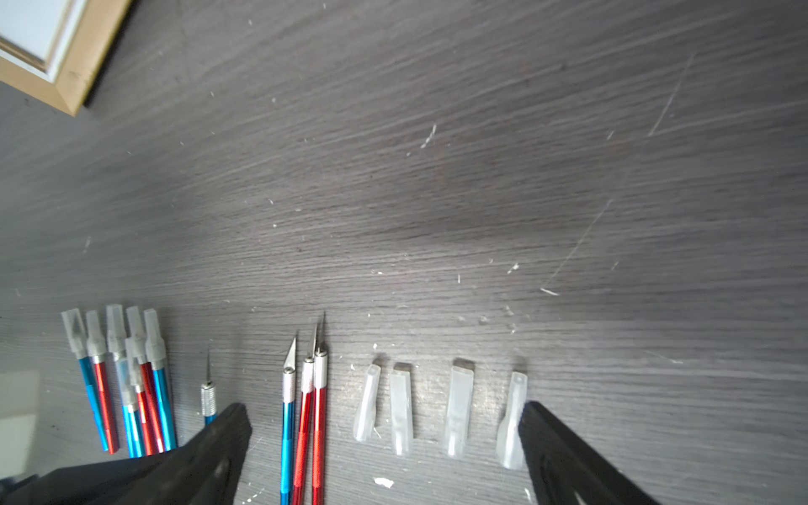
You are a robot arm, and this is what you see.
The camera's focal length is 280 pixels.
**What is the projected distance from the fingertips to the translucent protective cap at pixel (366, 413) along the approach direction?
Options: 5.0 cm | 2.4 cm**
5.0 cm

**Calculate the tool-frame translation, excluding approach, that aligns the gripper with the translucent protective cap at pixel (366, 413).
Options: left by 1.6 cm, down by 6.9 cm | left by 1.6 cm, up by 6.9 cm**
left by 1.6 cm, down by 6.9 cm

